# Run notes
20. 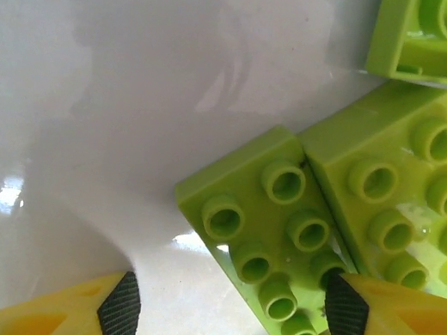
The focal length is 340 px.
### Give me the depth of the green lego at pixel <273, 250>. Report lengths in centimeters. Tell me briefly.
Estimated at 8.3 centimetres.

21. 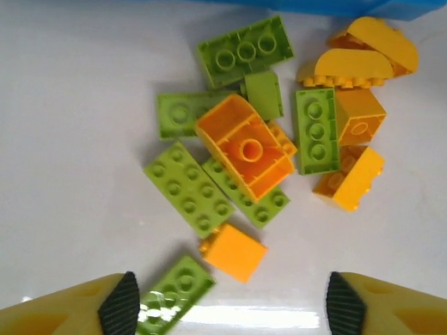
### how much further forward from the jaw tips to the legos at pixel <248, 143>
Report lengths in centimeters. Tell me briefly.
11.5 centimetres along the approach axis.

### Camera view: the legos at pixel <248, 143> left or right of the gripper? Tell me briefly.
Right!

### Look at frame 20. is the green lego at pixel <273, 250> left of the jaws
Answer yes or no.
no

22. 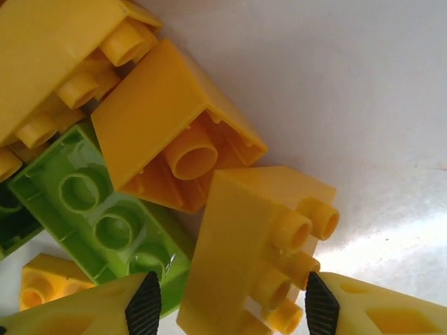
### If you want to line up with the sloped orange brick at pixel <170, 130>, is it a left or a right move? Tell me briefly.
My answer: left.

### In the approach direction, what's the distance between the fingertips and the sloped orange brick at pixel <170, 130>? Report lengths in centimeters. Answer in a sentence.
I'd say 0.6 centimetres.

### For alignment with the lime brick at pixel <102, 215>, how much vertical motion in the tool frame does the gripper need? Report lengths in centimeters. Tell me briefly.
Just 1.4 centimetres up.

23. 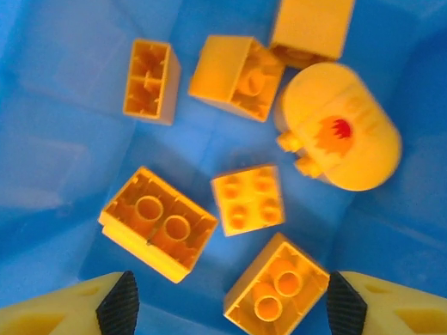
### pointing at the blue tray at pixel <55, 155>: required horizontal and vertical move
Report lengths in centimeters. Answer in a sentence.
The offset is 5.7 centimetres left and 2.7 centimetres up.

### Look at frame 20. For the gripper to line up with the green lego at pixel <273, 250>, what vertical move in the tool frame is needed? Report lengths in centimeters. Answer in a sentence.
Offset is 1.7 centimetres up.

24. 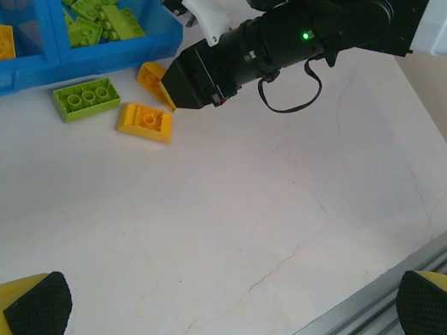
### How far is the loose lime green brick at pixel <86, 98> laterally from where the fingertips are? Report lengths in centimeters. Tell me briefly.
Just about 15.9 centimetres left.

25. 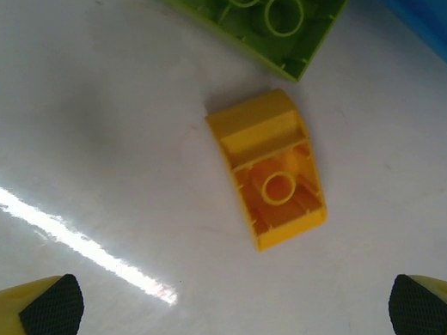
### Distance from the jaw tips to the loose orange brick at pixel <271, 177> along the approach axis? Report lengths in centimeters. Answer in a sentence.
That'd be 4.2 centimetres.

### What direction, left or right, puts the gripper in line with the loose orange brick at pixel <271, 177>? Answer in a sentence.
Pretty sure it's right.

